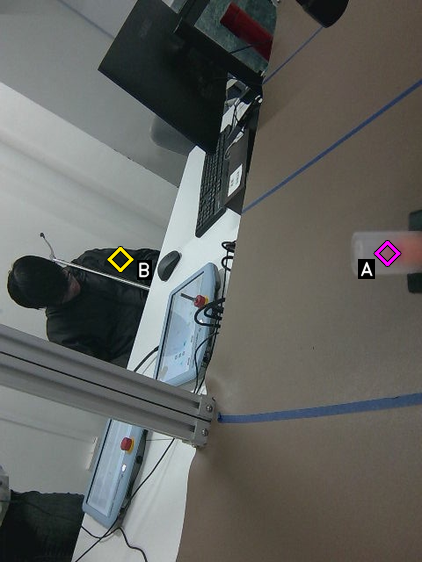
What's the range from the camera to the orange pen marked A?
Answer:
0.15 m
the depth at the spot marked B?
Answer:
1.75 m
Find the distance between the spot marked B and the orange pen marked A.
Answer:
1.67 m
